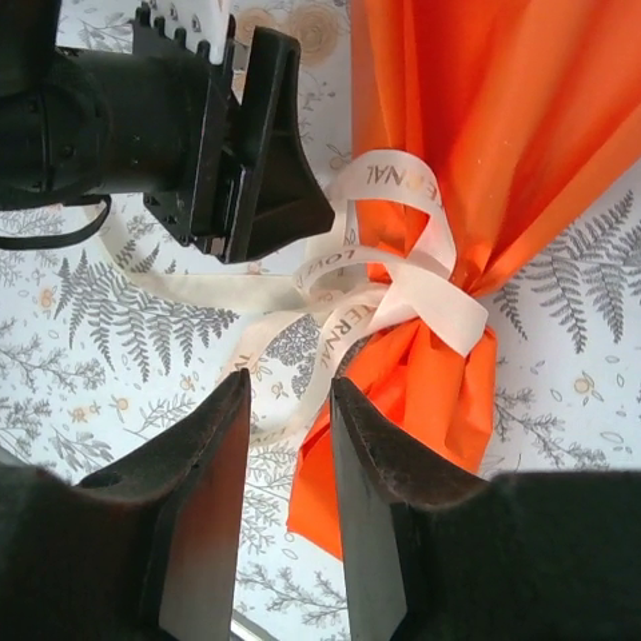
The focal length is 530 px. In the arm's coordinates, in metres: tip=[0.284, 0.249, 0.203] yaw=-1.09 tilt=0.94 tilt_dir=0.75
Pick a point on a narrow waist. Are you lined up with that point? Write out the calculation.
Narrow waist: at (399, 267)
Where the gripper would land if lowered vertically: (379, 360)
Gap right in the picture ≈ 0.013 m
Gap up in the picture ≈ 0.046 m
Picture right, in the arm's axes = (cos(yaw), sin(yaw)) = (cos(-1.09), sin(-1.09)) = (0.462, -0.887)
Picture up, in the arm's axes = (-sin(yaw), cos(yaw)) = (0.887, 0.462)
Move = gap right × picture right + gap up × picture up = 0.013 × (0.462, -0.887) + 0.046 × (0.887, 0.462) = (0.047, 0.010) m
New position = tip + move = (0.284, 0.249) + (0.047, 0.010) = (0.331, 0.259) m
Length of the move = √(0.047² + 0.010²) = 0.048 m
Lined up (within 0.02 m)? 0.048 ≥ 0.02, so no
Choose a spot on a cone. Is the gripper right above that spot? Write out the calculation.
Cone: at (506, 120)
Where the gripper would land if lowered vertically: (379, 360)
Gap right in the picture ≈ 0.062 m
Gap up in the picture ≈ 0.108 m
Picture right, in the arm's axes = (cos(yaw), sin(yaw)) = (cos(-1.09), sin(-1.09)) = (0.462, -0.887)
Picture up, in the arm's axes = (-sin(yaw), cos(yaw)) = (0.887, 0.462)
Move = gap right × picture right + gap up × picture up = 0.062 × (0.462, -0.887) + 0.108 × (0.887, 0.462) = (0.124, -0.005) m
New position = tip + move = (0.284, 0.249) + (0.124, -0.005) = (0.408, 0.244) m
Length of the move = √(0.124² + (-0.005)²) = 0.124 m
Lined up (within 0.02 m)? 0.124 ≥ 0.02, so no
